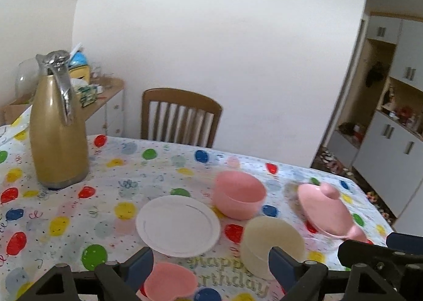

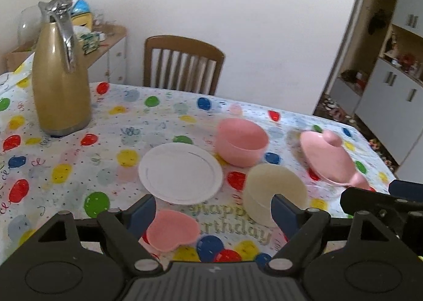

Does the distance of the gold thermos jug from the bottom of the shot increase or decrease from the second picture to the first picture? decrease
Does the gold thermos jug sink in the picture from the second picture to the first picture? yes
